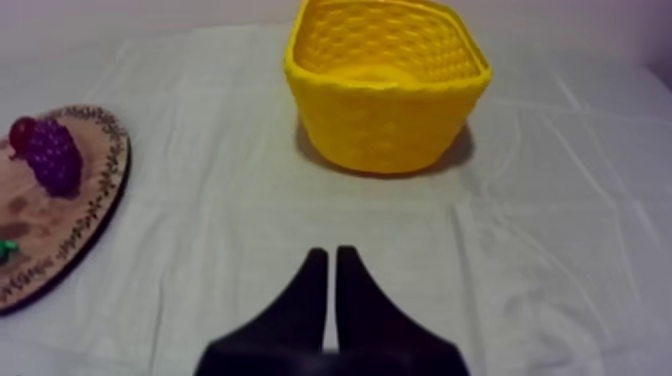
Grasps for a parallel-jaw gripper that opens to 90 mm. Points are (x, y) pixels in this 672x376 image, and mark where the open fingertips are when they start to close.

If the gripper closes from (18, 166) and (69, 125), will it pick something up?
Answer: No

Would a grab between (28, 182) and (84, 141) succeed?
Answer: Yes

